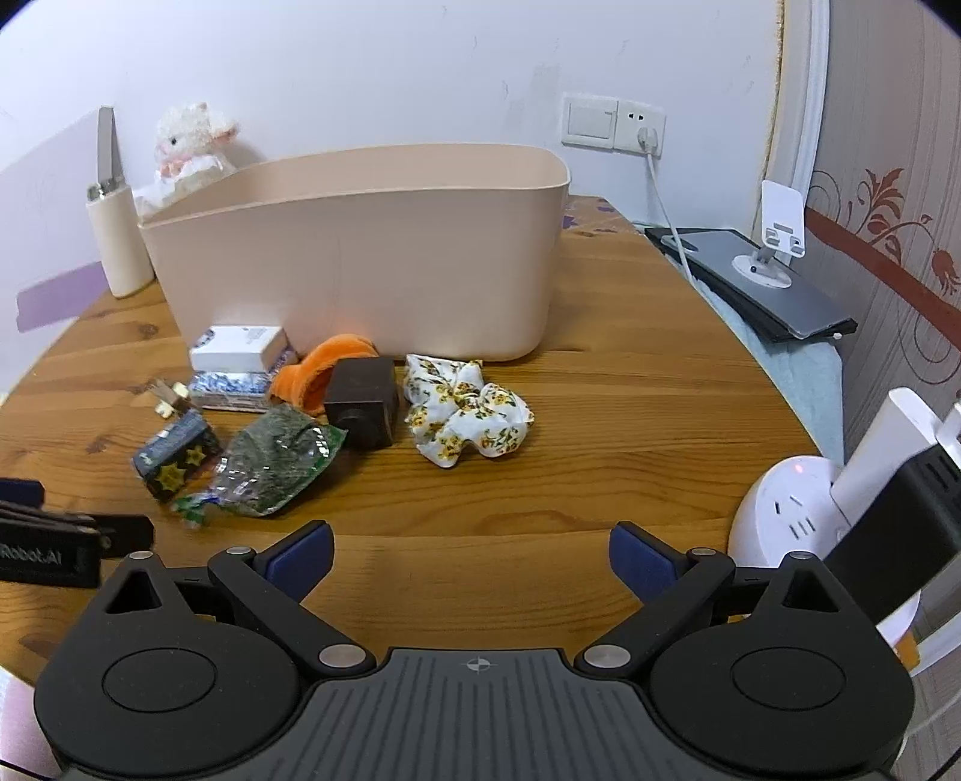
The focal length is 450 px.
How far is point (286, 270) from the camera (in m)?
0.235
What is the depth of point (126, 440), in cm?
24.0
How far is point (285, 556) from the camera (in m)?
0.100
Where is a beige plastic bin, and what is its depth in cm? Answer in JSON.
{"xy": [425, 248], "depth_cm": 22.6}
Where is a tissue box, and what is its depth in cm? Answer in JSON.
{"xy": [225, 348], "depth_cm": 24.7}
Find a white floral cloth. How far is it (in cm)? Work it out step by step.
Position in the image: (455, 410)
Opposite edges: (410, 409), (533, 421)
Apparent size = √((533 − 410)² + (421 − 409)²) = 124 px
True size ≈ 6.3 cm
Distance from the camera = focal length × true size / apparent size = 450 × 6.3 / 124 = 22.9 cm
